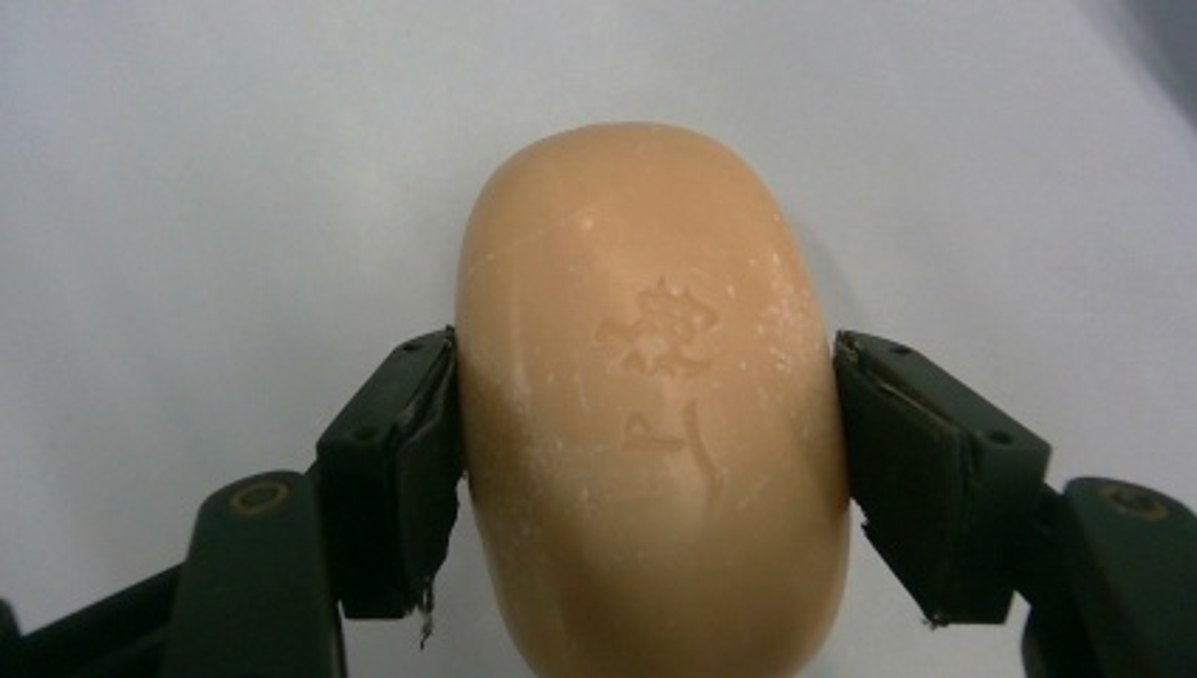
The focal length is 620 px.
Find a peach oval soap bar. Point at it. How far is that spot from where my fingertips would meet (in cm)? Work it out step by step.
Where the fingertips would meet: at (646, 374), depth ≈ 11.2 cm
Peach oval soap bar: at (650, 411), depth ≈ 7.6 cm
Ahead = object depth - fingertip depth = 7.6 - 11.2 = -3.6 cm
Right of the fingertips ≈ -0.2 cm
Down from the fingertips ≈ 0.2 cm
Straight-line distance = sqrt(ahead^2 + right^2 + down^2) = sqrt((-3.6)^2 + (-0.2)^2 + 0.2^2) = 3.6 cm
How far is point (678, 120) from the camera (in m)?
0.15
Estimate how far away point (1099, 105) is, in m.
0.16
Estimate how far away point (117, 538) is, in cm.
12.8
